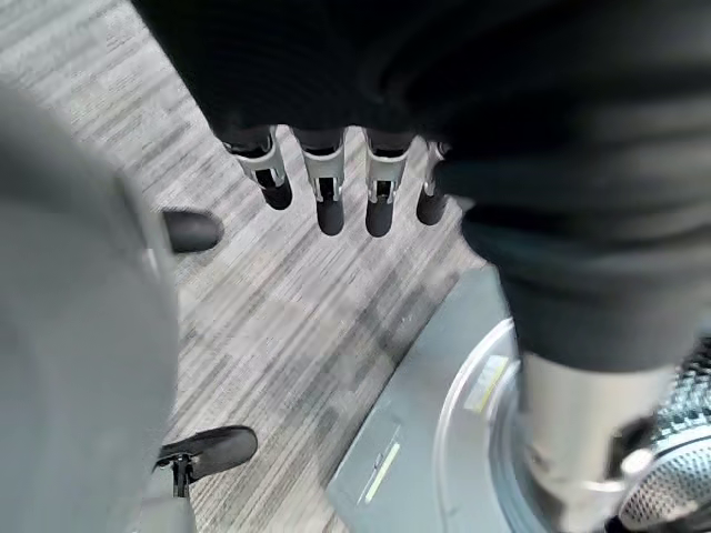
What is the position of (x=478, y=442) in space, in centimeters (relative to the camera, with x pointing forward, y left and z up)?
(42.3, -14.0, -18.9)

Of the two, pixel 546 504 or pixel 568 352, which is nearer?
pixel 568 352

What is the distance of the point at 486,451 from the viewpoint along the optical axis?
1.348 feet

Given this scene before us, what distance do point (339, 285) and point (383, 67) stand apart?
22.94 inches

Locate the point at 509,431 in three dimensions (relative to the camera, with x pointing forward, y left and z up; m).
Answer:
(0.411, -0.172, -0.170)

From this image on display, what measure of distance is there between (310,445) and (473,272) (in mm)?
447

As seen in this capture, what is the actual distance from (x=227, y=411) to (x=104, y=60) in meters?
0.565

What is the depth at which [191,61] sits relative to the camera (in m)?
0.071

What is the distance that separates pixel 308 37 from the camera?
0.201ft

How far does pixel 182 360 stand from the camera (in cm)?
53.0

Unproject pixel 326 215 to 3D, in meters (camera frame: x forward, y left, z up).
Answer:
(0.182, 0.019, 0.037)

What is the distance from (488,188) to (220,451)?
1.818 feet

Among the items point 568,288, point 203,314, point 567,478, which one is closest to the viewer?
point 568,288

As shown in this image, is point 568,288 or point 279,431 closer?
point 568,288

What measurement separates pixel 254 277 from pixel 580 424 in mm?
552

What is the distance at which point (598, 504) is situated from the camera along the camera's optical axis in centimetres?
9.6

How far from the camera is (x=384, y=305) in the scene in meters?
0.677

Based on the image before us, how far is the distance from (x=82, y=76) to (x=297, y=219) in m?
0.367

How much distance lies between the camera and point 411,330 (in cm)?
70.1

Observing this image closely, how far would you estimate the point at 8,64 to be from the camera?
1.555 ft

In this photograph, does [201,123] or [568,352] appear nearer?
[568,352]

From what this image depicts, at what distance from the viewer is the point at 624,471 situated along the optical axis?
0.282 feet

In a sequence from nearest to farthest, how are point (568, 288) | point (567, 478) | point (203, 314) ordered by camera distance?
point (568, 288)
point (567, 478)
point (203, 314)
